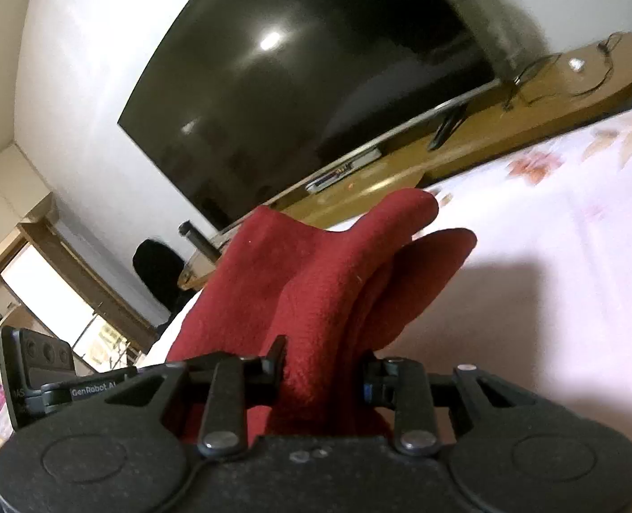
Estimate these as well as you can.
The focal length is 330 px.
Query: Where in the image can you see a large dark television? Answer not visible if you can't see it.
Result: <312, 78>
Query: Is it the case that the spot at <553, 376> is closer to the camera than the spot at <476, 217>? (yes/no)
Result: yes
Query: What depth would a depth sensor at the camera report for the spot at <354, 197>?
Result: 0.843 m
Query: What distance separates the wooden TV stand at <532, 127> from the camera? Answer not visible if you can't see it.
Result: 0.530 m
